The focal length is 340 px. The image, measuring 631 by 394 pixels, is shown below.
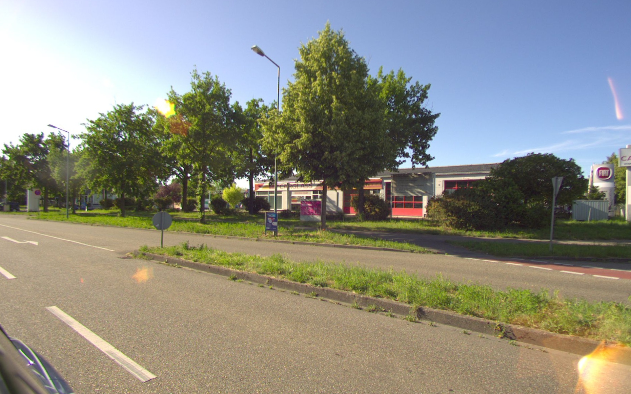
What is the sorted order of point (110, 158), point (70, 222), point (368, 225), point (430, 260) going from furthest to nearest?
point (70, 222) → point (110, 158) → point (368, 225) → point (430, 260)

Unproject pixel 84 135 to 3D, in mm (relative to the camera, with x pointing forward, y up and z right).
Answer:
(28156, 5025, -19498)

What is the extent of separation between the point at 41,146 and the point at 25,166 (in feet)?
15.2

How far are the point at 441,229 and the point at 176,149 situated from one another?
16.6 metres

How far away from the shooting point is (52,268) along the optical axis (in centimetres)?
799

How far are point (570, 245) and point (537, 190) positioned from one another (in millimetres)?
6861

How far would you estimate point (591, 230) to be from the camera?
19045mm

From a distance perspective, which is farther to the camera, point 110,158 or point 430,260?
point 110,158

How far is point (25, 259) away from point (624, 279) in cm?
1542

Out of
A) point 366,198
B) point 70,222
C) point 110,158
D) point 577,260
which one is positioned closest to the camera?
point 577,260

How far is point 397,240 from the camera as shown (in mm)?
16319

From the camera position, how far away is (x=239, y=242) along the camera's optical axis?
1549 cm

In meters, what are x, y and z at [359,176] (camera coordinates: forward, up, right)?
(15.01, 0.88, 1.96)

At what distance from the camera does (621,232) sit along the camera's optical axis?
18.4m

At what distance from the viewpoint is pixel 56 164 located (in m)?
35.9

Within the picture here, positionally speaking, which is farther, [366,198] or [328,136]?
[366,198]

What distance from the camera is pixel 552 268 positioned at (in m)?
9.66

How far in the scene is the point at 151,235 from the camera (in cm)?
1849

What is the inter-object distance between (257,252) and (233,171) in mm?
20653

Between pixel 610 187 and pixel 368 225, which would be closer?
pixel 368 225

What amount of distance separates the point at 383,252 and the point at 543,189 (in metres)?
12.7

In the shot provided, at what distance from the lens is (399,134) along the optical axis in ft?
67.9

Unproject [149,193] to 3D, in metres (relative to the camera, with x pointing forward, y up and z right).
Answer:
(28.28, 0.30, -13.99)
